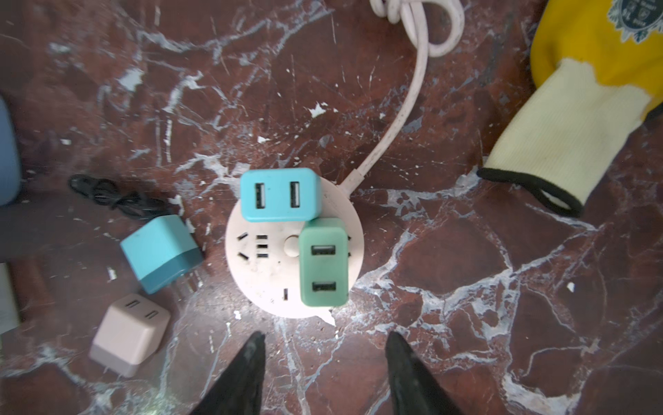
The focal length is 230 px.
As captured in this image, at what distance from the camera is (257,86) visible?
19.0 centimetres

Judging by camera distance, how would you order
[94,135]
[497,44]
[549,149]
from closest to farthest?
1. [549,149]
2. [497,44]
3. [94,135]

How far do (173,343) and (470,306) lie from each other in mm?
261

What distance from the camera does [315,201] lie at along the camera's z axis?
0.120 meters

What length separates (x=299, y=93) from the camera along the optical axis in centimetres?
18.8

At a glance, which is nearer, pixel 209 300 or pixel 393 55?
pixel 393 55

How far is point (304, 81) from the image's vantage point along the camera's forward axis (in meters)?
0.187

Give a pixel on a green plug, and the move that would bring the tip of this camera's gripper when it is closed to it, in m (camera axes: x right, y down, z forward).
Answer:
[325, 261], offset (0.000, -0.025, 0.027)

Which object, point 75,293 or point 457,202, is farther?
point 75,293

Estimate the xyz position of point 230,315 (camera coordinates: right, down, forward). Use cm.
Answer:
(-8.2, 8.7, 20.6)

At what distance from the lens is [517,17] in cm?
17.6

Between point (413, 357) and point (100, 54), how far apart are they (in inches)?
11.68

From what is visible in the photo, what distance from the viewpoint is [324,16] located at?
183 millimetres

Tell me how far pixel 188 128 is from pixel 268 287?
13.9 cm

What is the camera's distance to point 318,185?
4.85 inches

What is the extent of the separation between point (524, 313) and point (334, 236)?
0.616ft

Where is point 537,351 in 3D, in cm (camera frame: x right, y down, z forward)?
(17.9, 11.1, 19.4)

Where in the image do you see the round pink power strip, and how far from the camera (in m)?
[273,280], 0.171 m

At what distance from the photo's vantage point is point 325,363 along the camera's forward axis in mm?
204
